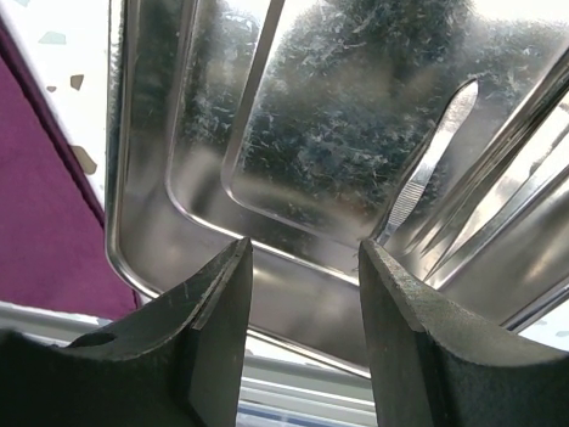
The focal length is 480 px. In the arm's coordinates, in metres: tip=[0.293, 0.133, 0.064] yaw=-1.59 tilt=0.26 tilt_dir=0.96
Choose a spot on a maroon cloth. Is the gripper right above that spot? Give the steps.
Maroon cloth: at (13, 234)
Spot straight below the gripper: (335, 149)
Offset right in the picture ~ -0.195 m
Offset up in the picture ~ -0.099 m
Picture right, in the arm's axes = (cos(yaw), sin(yaw)) = (cos(-1.59), sin(-1.59)) = (-0.019, -1.000)
Picture up, in the arm's axes = (-sin(yaw), cos(yaw)) = (1.000, -0.019)
Move = offset right * picture right + offset up * picture up = -0.195 * (-0.019, -1.000) + (-0.099) * (1.000, -0.019) = (-0.095, 0.197) m
Goal = tip + move = (0.293, 0.133) + (-0.095, 0.197) = (0.198, 0.330) m
Length of the move = sqrt((-0.095)**2 + 0.197**2) = 0.219 m
Lined up (within 0.02 m)? 0.219 >= 0.02, so no
